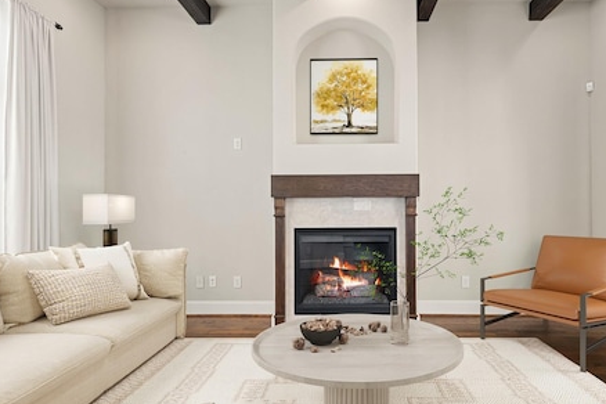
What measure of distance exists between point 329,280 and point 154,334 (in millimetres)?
1566

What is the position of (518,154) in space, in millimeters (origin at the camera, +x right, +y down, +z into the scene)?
(2090, -463, 4099)

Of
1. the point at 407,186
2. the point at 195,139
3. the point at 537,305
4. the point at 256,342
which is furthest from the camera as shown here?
the point at 195,139

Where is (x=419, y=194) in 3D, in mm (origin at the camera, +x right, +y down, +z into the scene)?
(1105, -70, 4036)

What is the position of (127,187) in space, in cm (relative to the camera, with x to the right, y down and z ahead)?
(-170, -14, 449)

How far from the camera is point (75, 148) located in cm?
407

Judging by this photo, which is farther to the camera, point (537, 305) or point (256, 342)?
point (537, 305)

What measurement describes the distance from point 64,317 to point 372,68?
3.08 meters

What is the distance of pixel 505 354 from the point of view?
290cm

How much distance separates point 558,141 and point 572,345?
1.96 metres

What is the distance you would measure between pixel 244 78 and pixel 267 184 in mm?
1060

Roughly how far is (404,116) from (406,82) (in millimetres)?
295

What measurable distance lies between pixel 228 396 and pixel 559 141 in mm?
3702

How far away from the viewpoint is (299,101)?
13.5 feet

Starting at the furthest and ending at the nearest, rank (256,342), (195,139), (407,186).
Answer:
(195,139) > (407,186) > (256,342)

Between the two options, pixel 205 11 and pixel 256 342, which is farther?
pixel 205 11

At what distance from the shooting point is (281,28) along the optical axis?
388 cm

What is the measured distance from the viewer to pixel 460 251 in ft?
13.4

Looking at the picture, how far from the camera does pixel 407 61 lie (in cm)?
377

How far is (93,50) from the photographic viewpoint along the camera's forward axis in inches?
171

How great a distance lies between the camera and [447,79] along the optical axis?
4182 mm

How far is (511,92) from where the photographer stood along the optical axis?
13.5ft

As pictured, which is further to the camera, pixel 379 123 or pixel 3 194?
pixel 379 123
